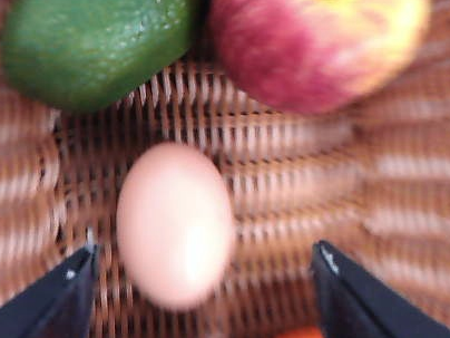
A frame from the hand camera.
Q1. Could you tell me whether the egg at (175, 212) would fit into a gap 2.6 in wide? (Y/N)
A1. Y

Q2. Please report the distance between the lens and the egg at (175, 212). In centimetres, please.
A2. 17.5 cm

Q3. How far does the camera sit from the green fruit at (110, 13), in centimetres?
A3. 15.9 cm

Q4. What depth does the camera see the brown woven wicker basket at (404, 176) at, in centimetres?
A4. 19.8 cm

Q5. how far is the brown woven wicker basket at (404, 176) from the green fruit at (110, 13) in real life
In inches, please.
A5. 5.0 in

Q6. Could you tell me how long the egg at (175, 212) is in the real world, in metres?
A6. 0.059 m

